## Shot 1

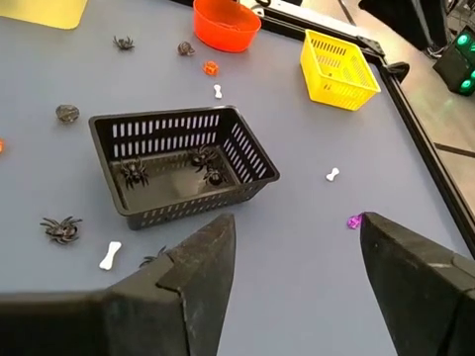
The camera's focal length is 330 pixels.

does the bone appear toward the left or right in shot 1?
left
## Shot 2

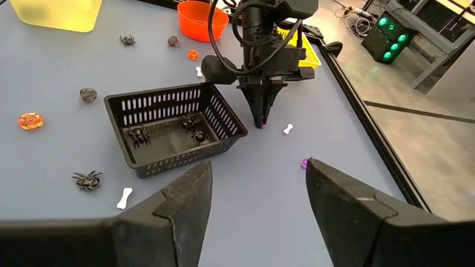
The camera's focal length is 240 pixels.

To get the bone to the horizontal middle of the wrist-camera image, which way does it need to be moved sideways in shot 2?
right
